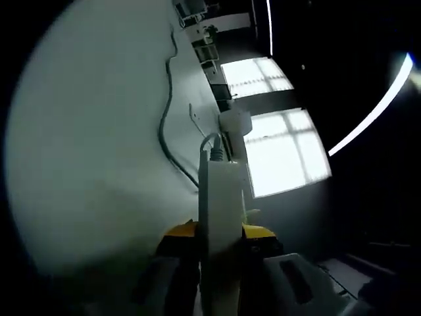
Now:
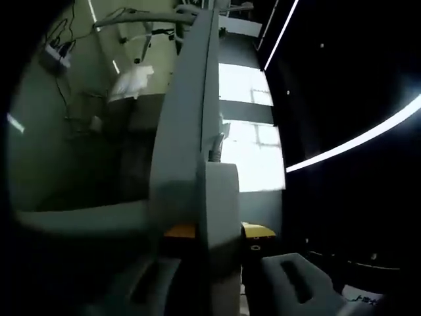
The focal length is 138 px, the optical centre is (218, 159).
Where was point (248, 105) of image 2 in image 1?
[268, 95]
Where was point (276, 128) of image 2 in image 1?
[305, 110]
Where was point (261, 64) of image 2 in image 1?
[266, 51]
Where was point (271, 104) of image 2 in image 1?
[291, 87]
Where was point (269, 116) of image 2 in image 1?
[293, 100]
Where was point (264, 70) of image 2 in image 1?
[271, 56]
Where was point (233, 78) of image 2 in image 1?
[243, 73]
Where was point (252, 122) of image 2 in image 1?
[278, 111]
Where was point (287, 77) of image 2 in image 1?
[295, 55]
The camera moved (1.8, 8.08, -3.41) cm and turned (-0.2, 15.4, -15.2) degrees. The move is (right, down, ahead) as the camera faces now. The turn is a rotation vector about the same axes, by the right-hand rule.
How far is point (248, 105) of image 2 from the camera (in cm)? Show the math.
Same point in image 1: (268, 95)
Lens distortion: too large to triangulate
Estimated depth ≈ 325.5 cm
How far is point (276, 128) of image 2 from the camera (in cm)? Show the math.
Same point in image 1: (305, 110)
Lens distortion: too large to triangulate
Estimated depth ≈ 322.2 cm
